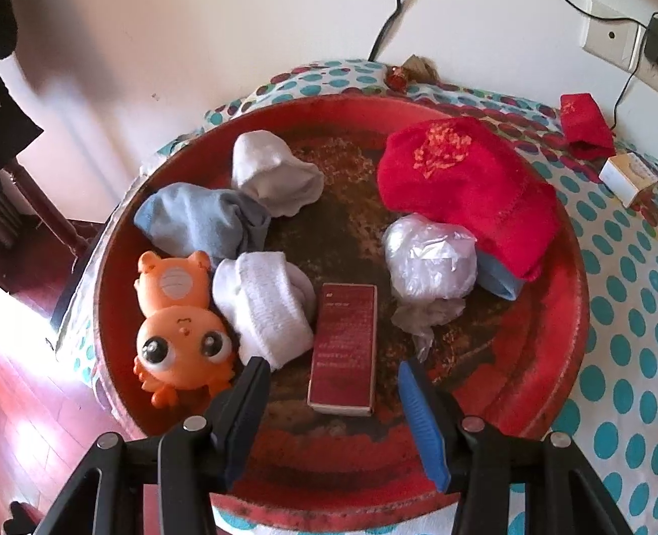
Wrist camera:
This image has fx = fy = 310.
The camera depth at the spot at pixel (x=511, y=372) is 5.7 in.
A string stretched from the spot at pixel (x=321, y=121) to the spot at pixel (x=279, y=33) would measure 9.2 in.
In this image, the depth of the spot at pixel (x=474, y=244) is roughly 5.2 in.
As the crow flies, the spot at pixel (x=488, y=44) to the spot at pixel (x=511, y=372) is 15.8 in.
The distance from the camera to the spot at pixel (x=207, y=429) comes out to 2.8 in.
